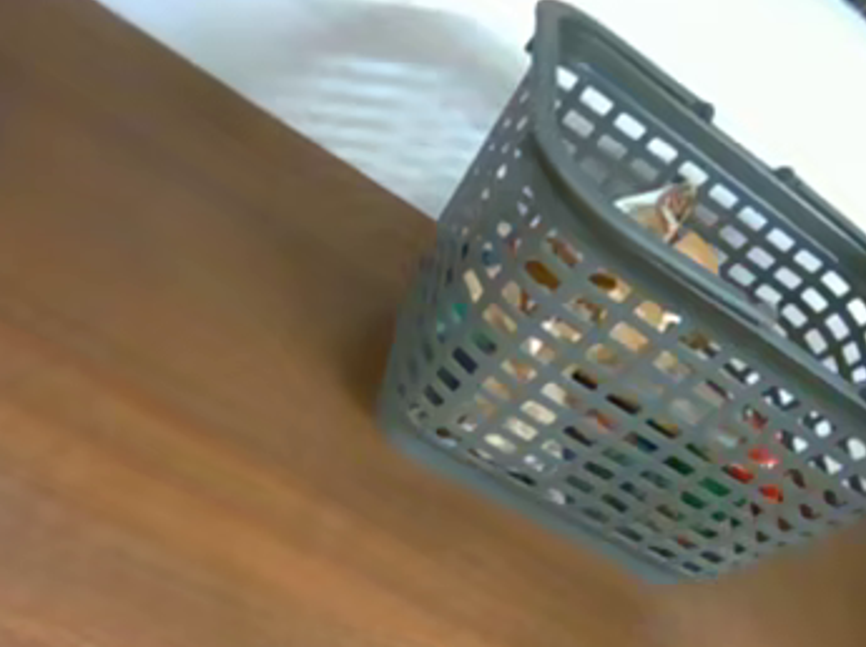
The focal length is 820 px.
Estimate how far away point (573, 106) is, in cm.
66.8
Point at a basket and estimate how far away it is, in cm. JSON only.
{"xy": [673, 372], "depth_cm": 53.5}
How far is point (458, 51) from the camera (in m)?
0.76
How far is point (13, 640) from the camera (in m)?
0.41
